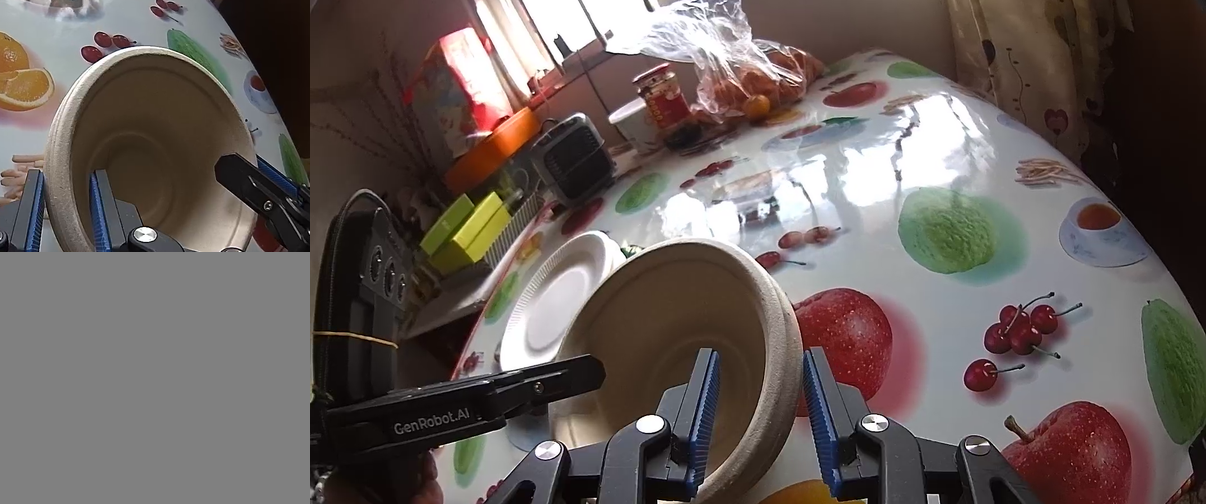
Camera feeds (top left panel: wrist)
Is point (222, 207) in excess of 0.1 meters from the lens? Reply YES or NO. YES.
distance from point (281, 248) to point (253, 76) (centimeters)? 23.1 centimeters.
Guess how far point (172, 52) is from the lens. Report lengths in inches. 6.4 inches.
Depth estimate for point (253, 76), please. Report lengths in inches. 16.0 inches.
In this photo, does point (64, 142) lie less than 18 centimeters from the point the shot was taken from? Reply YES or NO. YES.
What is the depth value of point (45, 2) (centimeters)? 23.6 centimeters.
